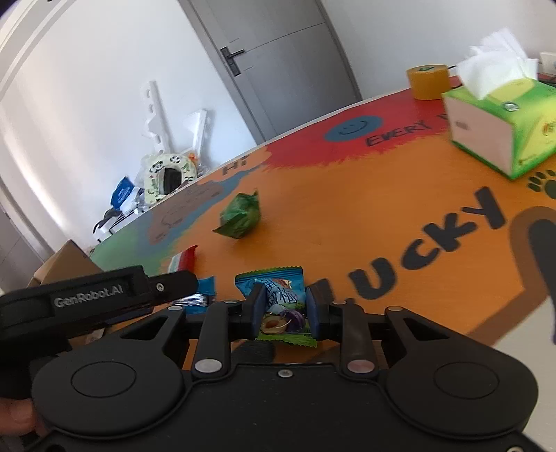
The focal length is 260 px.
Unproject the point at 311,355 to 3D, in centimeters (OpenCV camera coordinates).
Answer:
(1.4, 6.9, 13.1)

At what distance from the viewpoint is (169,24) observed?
1.214 metres

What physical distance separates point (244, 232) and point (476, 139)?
0.803ft

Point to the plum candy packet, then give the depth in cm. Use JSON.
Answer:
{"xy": [278, 306], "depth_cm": 12.8}

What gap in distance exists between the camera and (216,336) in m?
0.071

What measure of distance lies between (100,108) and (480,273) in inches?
87.43

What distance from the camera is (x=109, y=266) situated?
1.280ft

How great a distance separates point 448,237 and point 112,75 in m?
2.126

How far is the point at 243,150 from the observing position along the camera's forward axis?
183.9cm

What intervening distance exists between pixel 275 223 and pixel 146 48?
1.873 m

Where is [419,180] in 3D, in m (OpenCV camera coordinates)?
(0.121, -0.044, 0.211)

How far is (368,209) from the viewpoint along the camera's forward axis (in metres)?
0.214

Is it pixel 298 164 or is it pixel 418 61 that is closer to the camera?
pixel 298 164

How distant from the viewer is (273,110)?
1703mm

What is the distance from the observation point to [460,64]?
16.0 centimetres

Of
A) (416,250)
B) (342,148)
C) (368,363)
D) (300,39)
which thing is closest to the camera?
(368,363)

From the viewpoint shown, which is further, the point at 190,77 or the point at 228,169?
the point at 190,77

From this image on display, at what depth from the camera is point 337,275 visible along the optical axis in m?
0.176
